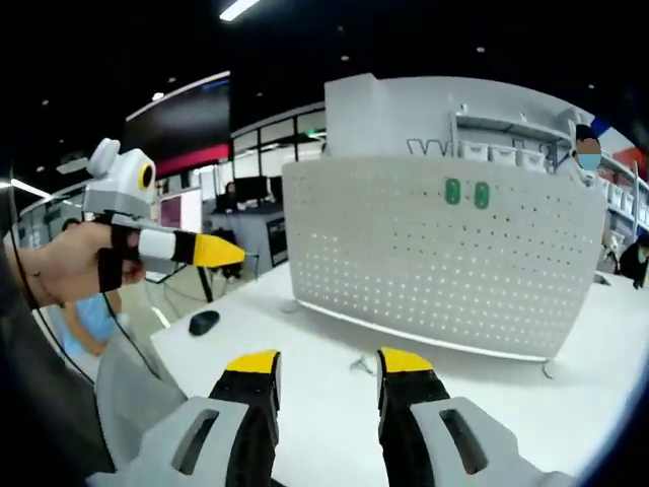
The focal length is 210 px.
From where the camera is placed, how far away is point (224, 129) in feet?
1.814

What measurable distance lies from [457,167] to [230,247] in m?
0.340

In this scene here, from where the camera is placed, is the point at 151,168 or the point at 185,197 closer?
the point at 151,168

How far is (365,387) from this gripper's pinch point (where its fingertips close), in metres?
0.270

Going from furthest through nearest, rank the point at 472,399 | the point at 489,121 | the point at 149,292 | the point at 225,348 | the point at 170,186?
1. the point at 170,186
2. the point at 149,292
3. the point at 489,121
4. the point at 225,348
5. the point at 472,399

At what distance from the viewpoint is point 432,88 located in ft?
6.298

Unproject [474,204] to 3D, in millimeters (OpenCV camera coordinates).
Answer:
(237, -77, 286)

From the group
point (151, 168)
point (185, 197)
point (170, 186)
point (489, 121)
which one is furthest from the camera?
point (170, 186)

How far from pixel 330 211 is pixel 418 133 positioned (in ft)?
8.433

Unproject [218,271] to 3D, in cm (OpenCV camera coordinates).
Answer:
(-149.0, 26.9, 264.0)

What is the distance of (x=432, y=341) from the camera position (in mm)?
399

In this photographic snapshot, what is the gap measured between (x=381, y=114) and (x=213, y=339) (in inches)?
116.09

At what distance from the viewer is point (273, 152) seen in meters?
4.112

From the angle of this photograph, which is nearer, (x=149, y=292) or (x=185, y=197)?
(x=185, y=197)

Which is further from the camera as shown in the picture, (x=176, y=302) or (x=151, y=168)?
(x=176, y=302)

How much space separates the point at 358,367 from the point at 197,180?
646.4 centimetres

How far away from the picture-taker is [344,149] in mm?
2641

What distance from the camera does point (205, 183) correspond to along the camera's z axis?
5023mm

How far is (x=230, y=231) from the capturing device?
2.603 meters

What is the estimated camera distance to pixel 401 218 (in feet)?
1.203

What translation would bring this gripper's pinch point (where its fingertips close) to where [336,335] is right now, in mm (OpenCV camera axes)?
(6, 134, 332)

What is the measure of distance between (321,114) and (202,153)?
3489 mm

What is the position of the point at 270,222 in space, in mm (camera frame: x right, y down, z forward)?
(-671, -333, 2403)

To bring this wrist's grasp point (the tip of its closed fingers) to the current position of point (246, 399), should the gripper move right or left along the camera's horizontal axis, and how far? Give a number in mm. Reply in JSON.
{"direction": "left", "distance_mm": 40}

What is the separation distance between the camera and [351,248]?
17.47 inches

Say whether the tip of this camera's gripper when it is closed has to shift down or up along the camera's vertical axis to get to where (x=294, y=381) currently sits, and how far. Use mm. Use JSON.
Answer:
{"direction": "down", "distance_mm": 181}

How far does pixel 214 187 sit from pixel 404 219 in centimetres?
585.0
